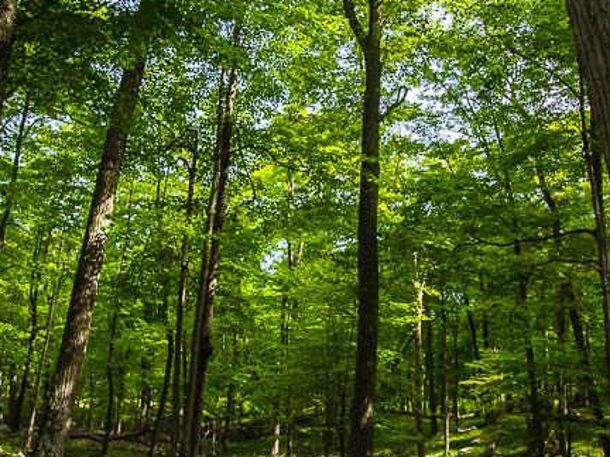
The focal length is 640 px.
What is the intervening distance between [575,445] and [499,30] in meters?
18.3

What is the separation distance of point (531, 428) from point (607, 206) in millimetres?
7502

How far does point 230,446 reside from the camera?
28755 millimetres

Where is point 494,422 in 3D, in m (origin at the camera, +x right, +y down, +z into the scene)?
(7.61, 7.71, 26.74)

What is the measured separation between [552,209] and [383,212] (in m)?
4.14

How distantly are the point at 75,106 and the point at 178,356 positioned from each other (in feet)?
16.6

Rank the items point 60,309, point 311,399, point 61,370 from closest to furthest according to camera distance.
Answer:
point 61,370 < point 311,399 < point 60,309

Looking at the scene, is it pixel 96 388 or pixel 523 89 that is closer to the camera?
pixel 523 89

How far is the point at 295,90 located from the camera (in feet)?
41.7

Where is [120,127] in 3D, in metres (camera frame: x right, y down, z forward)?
(-3.13, -1.74, 10.58)

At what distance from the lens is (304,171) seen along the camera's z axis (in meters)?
12.3

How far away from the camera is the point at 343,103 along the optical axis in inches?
575

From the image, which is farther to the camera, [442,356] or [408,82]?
[442,356]

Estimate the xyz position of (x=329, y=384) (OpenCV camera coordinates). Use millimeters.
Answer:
(601, 3963, 16904)

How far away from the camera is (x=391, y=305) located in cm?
1711

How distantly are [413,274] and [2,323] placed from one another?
1603 cm

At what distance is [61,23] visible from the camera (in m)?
8.78

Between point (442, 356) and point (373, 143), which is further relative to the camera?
point (442, 356)

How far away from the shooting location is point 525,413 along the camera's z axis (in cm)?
2225

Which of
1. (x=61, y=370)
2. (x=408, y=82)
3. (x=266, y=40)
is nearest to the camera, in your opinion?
(x=61, y=370)

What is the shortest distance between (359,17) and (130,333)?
12209 millimetres

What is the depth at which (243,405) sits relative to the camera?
29.0 meters

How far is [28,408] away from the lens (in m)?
31.2
